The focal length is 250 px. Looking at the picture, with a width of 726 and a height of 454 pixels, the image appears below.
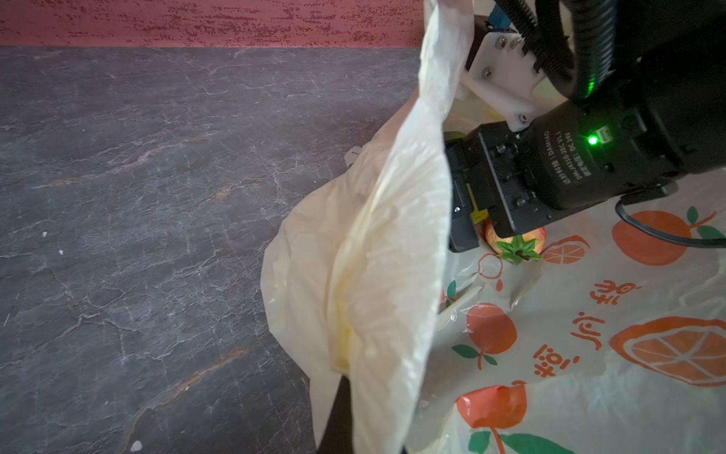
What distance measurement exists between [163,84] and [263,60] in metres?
0.169

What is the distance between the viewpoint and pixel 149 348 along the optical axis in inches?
8.04

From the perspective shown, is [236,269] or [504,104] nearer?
[504,104]

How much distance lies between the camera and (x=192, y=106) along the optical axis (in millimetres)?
373

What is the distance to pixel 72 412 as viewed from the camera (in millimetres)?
177

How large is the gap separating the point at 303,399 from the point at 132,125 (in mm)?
386

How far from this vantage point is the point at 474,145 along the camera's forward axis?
15.2 centimetres

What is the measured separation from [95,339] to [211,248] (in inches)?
4.06

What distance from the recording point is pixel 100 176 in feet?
0.942

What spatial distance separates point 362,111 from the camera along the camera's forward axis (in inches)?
16.69

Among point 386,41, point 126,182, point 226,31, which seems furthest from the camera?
point 386,41

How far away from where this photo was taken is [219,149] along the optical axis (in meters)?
0.333

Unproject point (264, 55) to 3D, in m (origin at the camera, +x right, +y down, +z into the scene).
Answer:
(-0.181, -0.300, 0.483)

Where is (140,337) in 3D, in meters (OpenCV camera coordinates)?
(-0.180, 0.086, 0.207)

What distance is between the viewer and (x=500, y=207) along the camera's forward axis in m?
0.145

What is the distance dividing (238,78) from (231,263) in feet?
1.070

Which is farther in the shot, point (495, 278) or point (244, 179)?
point (244, 179)
